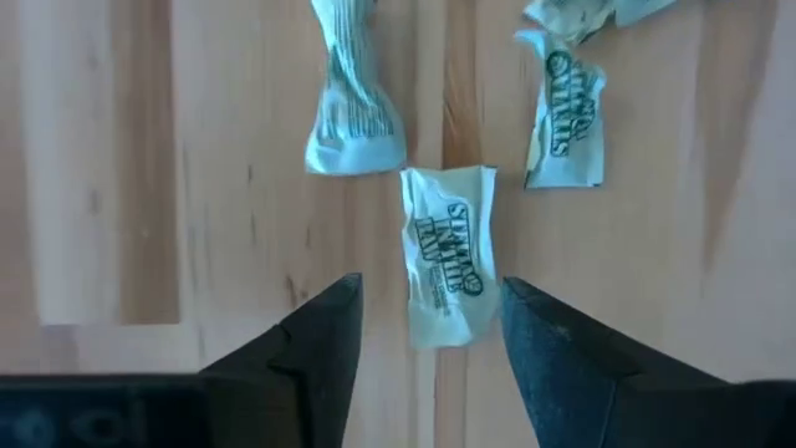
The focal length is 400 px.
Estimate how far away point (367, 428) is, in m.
0.15
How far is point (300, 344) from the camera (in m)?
0.07
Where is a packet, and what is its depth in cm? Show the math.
Location: (454, 291)
Edge pixels: (448, 171), (453, 345)
Span in pixels = sqrt((453 - 448)**2 + (345 - 171)**2) = 174 px
True span ~ 5.9 cm
Distance = focal length * true span / span in pixels = 400 * 5.9 / 174 = 13.6 cm
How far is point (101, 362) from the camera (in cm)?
13.6
